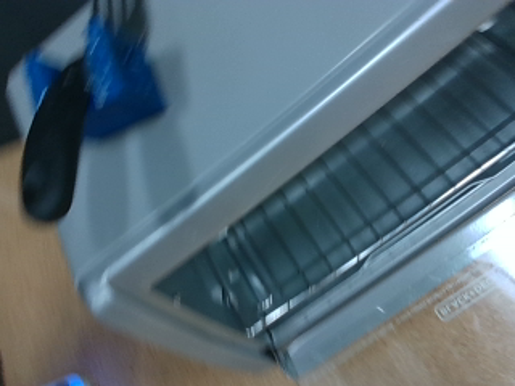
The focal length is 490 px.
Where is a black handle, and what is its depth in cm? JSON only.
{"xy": [52, 147], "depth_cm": 19.2}
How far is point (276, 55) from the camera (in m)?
0.24
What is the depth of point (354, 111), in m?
0.23
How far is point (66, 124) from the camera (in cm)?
20.0
